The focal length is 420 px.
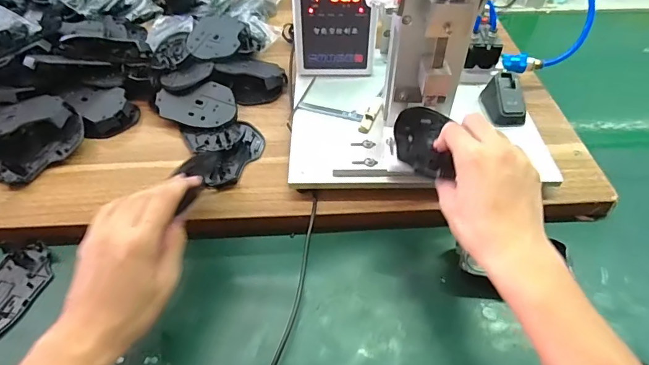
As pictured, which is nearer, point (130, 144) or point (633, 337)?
point (633, 337)

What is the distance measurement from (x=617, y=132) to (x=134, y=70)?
2.300ft

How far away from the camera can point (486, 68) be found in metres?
0.580

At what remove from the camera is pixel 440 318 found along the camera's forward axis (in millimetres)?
425

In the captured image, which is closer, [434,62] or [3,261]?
[434,62]

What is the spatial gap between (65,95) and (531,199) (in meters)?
0.581

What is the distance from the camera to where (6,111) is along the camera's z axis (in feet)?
1.735

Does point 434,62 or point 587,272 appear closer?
point 434,62

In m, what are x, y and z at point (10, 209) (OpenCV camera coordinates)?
(-0.348, 0.030, 0.471)

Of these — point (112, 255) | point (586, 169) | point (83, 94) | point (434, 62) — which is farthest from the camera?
point (83, 94)

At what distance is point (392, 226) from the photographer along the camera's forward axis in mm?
481

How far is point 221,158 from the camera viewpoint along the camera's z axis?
518 millimetres

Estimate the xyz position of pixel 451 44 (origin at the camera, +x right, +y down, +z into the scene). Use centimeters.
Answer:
(12.4, -13.5, 41.5)

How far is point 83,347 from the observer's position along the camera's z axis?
12.37 inches

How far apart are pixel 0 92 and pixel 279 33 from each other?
39.8 centimetres

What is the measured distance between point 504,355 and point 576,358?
12.9cm

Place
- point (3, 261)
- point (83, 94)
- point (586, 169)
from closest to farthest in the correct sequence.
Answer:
point (3, 261) → point (586, 169) → point (83, 94)

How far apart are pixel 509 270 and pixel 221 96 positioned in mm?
420

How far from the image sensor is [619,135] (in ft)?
2.016

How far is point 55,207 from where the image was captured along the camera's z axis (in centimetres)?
47.6

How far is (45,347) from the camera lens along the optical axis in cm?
31.4

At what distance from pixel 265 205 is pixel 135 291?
0.587 ft

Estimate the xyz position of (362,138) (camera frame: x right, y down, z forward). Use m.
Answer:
(0.045, -0.053, 0.508)
